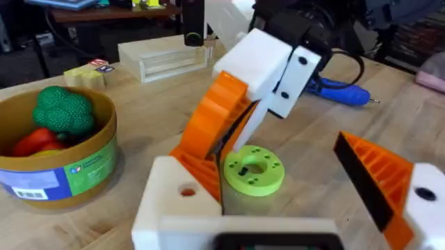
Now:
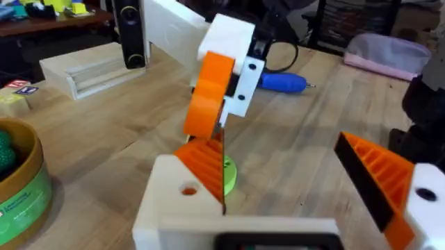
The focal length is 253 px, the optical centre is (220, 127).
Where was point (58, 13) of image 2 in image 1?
[135, 4]
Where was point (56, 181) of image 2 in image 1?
[120, 152]
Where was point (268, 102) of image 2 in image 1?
[325, 111]
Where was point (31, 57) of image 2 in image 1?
[106, 42]
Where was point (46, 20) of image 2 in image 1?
[124, 9]
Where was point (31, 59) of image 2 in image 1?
[105, 43]
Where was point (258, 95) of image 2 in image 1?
[315, 102]
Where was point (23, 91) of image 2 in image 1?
[102, 69]
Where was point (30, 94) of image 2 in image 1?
[107, 73]
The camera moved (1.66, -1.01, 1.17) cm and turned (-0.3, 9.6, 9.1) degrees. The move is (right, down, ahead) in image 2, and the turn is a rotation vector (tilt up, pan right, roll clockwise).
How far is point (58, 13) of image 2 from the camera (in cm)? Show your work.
In image 1: (135, 4)
Lens distortion: small
With the camera's turn undone = (135, 4) rotated by (0.3, -9.6, -9.1) degrees = (64, 12)
Disparity in x = 64 - 58 = 6 px, too small to triangulate
Estimated depth ≈ 139.5 cm
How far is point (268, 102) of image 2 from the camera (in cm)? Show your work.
In image 1: (325, 111)
Lens distortion: small
With the camera's turn undone = (325, 111) rotated by (0.3, -9.6, -9.1) degrees = (275, 98)
Disparity in x = 275 - 268 = 7 px, too small to triangulate
Estimated depth ≈ 58.5 cm
